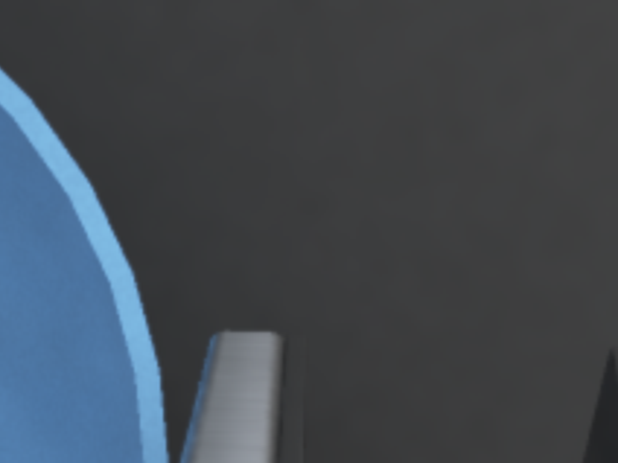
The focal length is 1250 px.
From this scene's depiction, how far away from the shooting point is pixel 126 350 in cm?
15.6

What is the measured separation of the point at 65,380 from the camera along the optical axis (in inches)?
6.77

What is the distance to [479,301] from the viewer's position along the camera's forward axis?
186 millimetres

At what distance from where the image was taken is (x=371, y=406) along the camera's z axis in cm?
18.7

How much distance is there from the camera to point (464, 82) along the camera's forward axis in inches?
7.28
